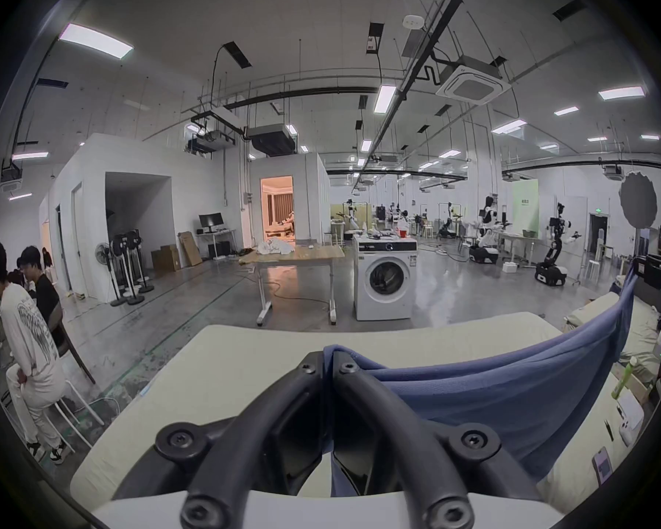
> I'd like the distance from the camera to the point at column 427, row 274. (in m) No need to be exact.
Approx. 3.6 m
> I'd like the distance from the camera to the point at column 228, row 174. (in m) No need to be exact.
Approx. 5.6 m
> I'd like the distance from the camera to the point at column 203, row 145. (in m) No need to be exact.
Approx. 4.5 m
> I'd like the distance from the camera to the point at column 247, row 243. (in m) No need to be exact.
Approx. 6.4 m
